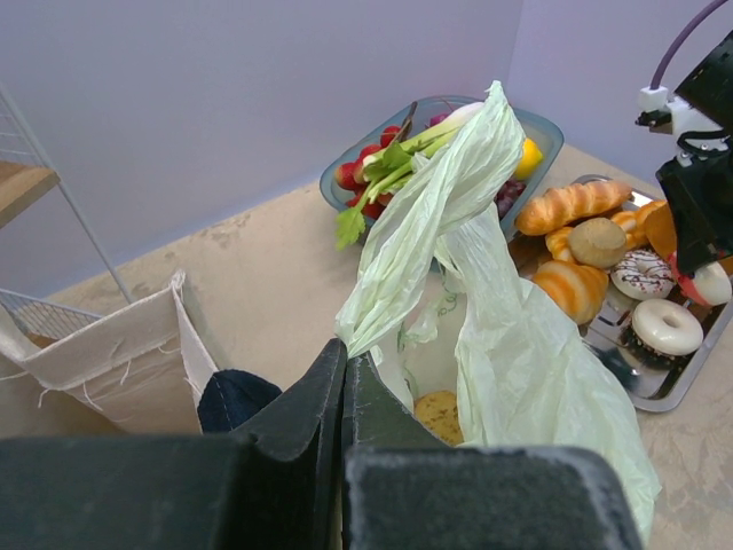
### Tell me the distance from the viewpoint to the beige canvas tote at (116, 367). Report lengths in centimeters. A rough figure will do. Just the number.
21

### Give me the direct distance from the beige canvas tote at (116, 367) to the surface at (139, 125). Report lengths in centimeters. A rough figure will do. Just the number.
40

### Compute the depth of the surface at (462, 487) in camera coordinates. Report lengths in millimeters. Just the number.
32

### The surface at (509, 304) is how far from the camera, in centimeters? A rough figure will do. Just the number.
34

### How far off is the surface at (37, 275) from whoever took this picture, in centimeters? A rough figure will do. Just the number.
54

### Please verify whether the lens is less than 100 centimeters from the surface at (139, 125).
yes

